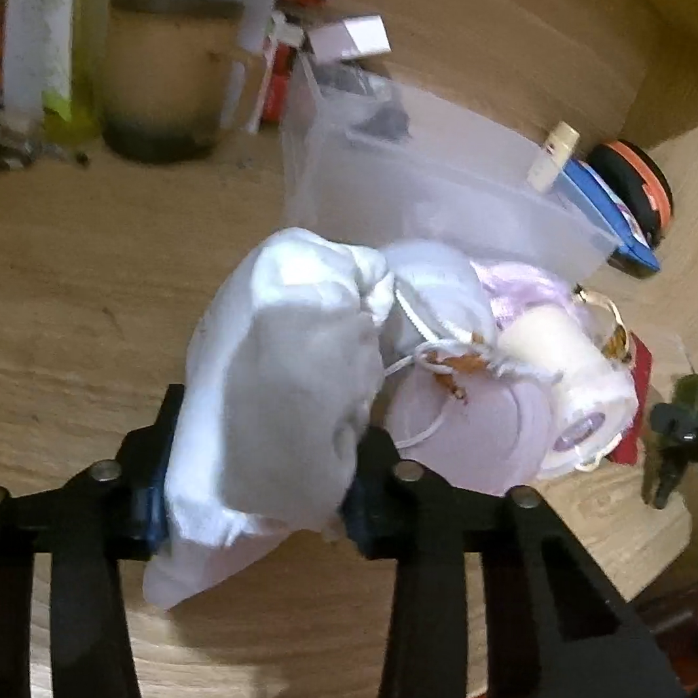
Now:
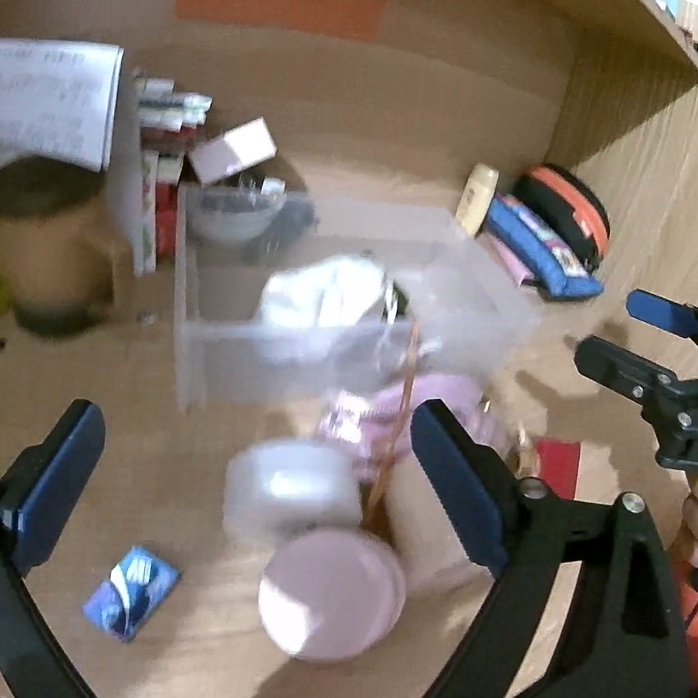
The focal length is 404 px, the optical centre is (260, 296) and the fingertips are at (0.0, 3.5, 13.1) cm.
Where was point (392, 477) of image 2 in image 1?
[515, 331]
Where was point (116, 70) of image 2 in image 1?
out of view
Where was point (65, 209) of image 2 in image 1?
[205, 20]
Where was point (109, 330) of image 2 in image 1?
[206, 166]
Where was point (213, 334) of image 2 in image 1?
[350, 133]
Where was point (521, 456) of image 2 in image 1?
[623, 337]
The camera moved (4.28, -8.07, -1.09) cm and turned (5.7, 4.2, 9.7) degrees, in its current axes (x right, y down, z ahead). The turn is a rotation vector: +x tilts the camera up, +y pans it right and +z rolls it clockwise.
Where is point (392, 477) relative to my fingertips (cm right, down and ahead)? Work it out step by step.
In image 1: (515, 331)
Lens distortion: too large to triangulate
Depth ≈ 18.6 cm
Right of the camera ≈ 6.9 cm
Down from the camera ≈ 9.4 cm
From the fingertips = (right, down, depth) − fingertips = (6.9, 9.4, 18.6) − (0.0, 3.5, 13.1) = (6.9, 5.9, 5.5) cm
Between the fingers? no
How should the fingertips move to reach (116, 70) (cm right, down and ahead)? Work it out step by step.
In image 1: out of view, so can't triangulate
Depth ≈ 17.2 cm
Right of the camera ≈ -7.3 cm
Down from the camera ≈ -11.4 cm
From the fingertips = (right, down, depth) − fingertips = (-7.3, -11.4, 17.2) − (0.0, 3.5, 13.1) = (-7.3, -14.9, 4.1) cm
Between the fingers? no
